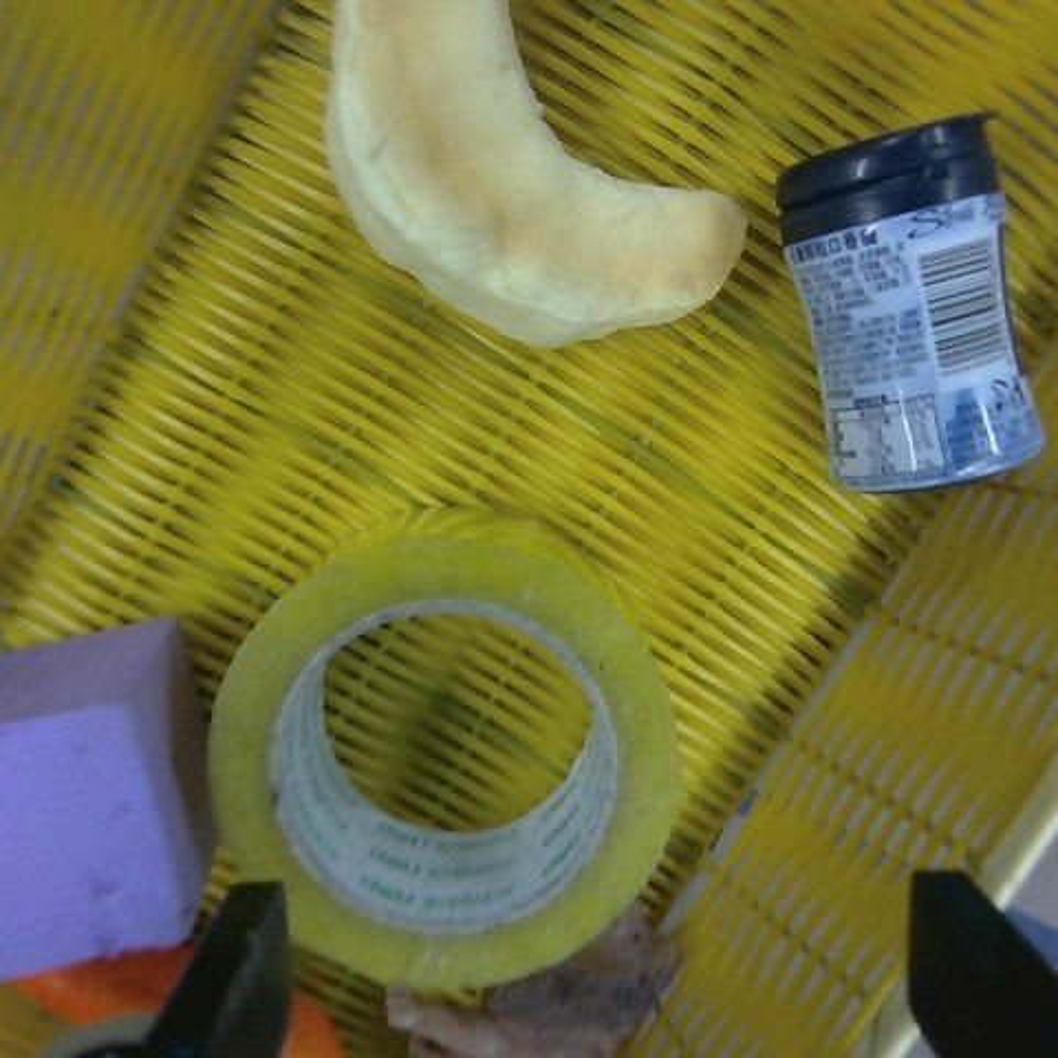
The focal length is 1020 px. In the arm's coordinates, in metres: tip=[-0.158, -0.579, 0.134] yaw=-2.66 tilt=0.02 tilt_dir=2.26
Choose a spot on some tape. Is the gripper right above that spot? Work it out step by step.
Tape: at (415, 904)
Where the gripper would land: (560, 682)
Gap right in the image ≈ -0.037 m
Gap up in the image ≈ -0.044 m
Image right, in the arm's axes = (cos(yaw), sin(yaw)) = (cos(-2.66), sin(-2.66)) = (-0.886, -0.463)
Image up, in the arm's axes = (-sin(yaw), cos(yaw)) = (0.463, -0.886)
Move = gap right × image right + gap up × image up = -0.037 × (-0.886, -0.463) + (-0.044) × (0.463, -0.886) = (0.012, 0.056) m
New position = tip + move = (-0.158, -0.579) + (0.012, 0.056) = (-0.146, -0.523) m
Length of the move = √(0.012² + 0.056²) = 0.057 m
Lined up (within 0.02 m)? 0.057 ≥ 0.02, so no
